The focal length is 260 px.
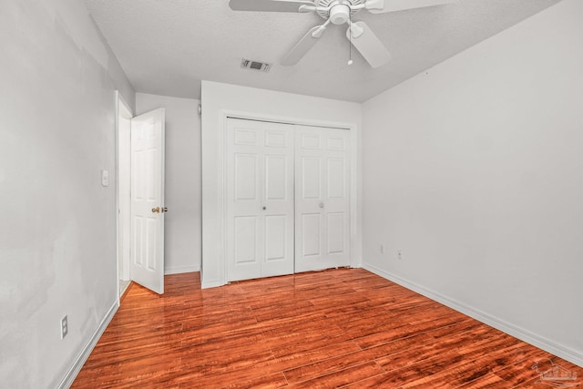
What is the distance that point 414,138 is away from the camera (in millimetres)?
3057

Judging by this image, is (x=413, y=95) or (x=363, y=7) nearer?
(x=363, y=7)

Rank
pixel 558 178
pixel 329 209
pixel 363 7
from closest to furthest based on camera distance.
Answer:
pixel 363 7 < pixel 558 178 < pixel 329 209

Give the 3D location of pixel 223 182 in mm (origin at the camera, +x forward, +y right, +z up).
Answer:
(3264, -845, 147)

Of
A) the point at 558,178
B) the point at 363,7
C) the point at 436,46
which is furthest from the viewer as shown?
the point at 436,46

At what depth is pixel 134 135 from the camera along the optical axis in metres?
3.27

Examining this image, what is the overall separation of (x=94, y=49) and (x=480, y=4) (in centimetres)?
291

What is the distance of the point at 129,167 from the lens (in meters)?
3.32

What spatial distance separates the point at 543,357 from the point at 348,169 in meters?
2.75

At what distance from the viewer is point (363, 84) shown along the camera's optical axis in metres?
3.26

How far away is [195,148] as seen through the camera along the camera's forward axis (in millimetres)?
3832

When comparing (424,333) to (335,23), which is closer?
(335,23)

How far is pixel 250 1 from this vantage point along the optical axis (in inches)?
56.2

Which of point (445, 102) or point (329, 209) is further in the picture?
point (329, 209)

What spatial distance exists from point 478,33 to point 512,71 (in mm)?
426

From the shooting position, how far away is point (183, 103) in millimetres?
3777

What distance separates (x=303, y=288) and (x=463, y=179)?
2.06 metres

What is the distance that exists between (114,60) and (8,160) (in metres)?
1.94

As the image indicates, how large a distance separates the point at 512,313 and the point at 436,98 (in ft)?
6.90

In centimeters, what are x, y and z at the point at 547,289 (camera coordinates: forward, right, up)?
(195, 190, -70)

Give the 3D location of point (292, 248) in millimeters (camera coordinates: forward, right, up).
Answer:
(3674, 19, -753)

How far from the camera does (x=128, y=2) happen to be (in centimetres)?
186

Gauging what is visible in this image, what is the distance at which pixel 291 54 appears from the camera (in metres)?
2.04
